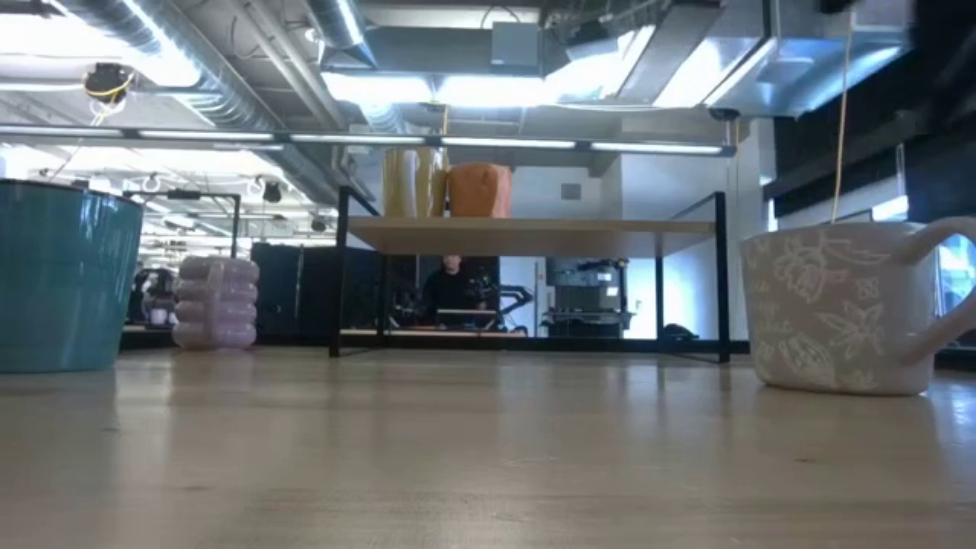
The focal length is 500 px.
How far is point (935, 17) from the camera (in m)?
0.24
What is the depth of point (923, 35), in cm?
24.1
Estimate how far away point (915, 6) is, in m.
0.24
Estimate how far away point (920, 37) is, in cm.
24.2
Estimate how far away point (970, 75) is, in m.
0.26
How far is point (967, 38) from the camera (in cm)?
23.0
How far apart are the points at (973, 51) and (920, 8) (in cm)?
5.5
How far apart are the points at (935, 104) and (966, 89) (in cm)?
1.3
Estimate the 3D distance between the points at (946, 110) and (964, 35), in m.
0.05
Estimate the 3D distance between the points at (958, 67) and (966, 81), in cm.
1.1
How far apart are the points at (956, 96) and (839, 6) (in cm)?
10.4
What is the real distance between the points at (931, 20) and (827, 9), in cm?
10.0
